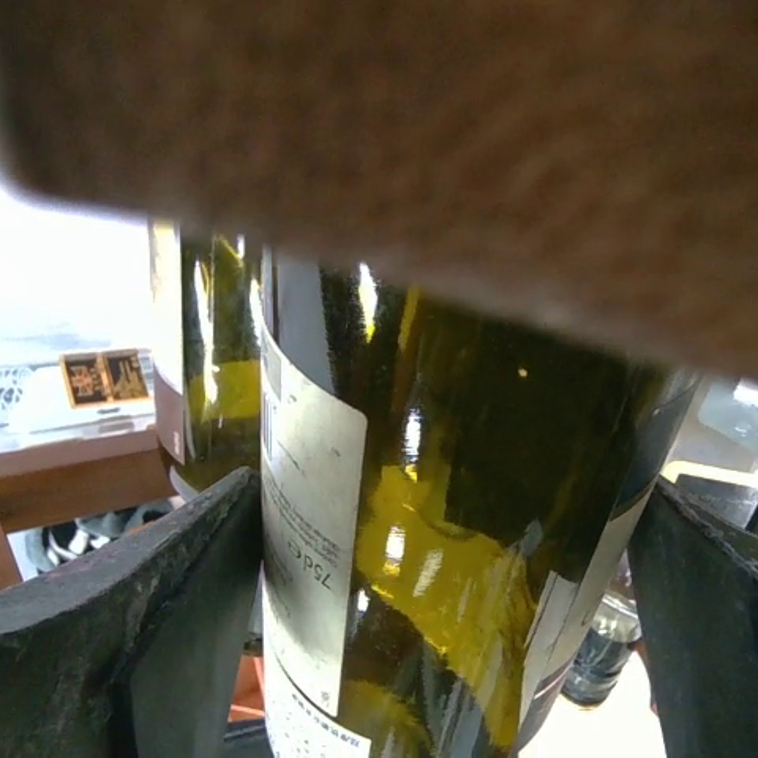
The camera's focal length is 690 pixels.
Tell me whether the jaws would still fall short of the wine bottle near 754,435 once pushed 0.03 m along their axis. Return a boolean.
true
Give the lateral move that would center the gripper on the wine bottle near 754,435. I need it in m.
right 0.093 m
